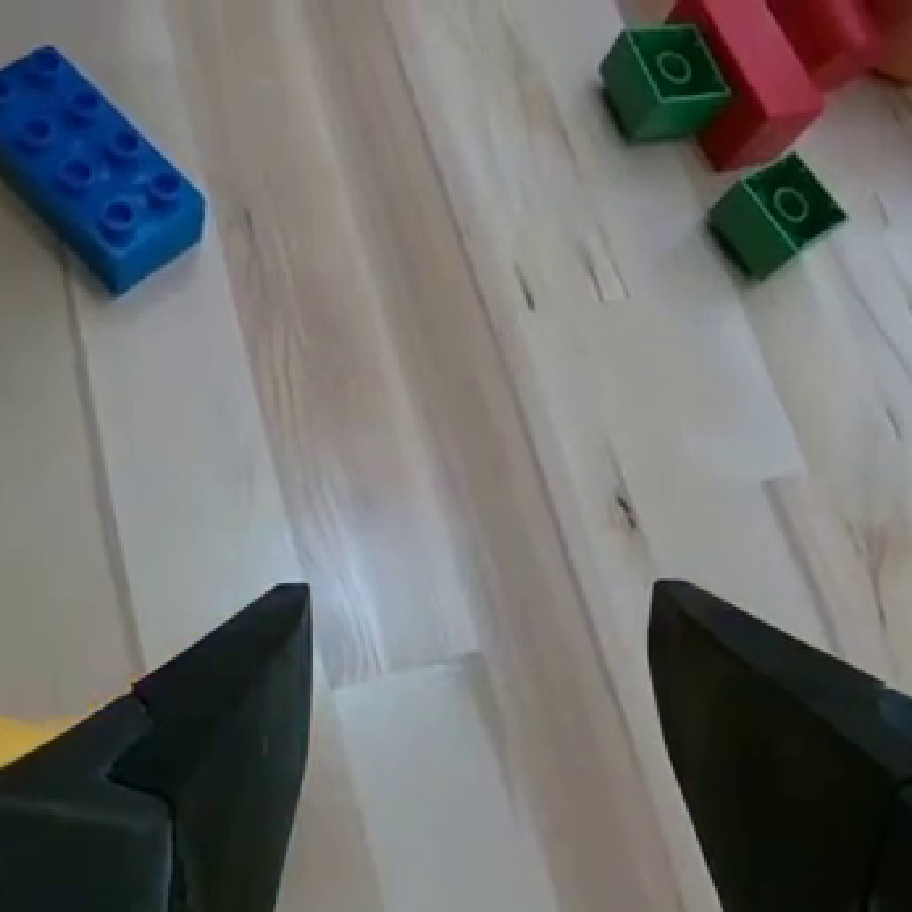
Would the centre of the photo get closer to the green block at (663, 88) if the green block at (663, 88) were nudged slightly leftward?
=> yes
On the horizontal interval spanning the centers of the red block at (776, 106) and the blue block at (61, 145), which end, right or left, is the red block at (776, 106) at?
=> right
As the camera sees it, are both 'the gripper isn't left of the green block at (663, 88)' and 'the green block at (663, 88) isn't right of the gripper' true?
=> no
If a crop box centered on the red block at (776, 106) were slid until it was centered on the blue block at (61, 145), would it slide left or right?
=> left
